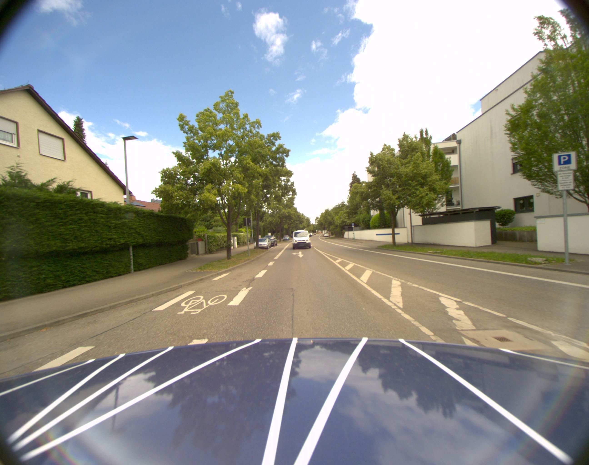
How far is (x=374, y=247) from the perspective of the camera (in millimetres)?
19823

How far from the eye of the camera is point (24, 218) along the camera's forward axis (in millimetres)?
5441

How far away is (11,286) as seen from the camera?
5406mm

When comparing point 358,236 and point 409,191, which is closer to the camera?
point 409,191

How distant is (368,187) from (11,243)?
17.4 m

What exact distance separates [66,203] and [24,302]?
2938mm

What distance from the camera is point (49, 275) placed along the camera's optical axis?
6.15 meters

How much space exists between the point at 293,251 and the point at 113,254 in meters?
13.8

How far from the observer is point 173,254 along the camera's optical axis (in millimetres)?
12650

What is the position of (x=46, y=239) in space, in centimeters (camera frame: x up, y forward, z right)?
(-14, 590, -710)

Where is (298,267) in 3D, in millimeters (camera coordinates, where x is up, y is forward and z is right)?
(-1615, 10360, 159)

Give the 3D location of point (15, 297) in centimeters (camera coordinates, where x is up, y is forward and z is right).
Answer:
(-166, 548, -743)

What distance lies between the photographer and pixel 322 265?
10.5m

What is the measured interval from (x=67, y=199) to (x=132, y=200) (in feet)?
104

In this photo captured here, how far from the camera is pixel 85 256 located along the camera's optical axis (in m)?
7.17

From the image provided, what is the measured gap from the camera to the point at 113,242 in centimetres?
790

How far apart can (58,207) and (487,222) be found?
20.1 m

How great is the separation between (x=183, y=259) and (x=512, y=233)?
2172 centimetres

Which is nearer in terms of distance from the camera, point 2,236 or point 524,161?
point 2,236

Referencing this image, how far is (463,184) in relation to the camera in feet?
65.3

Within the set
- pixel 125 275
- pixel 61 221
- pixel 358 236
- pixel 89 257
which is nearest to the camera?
pixel 61 221

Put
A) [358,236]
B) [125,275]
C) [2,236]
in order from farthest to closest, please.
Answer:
1. [358,236]
2. [125,275]
3. [2,236]

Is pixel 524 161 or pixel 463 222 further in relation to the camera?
pixel 463 222
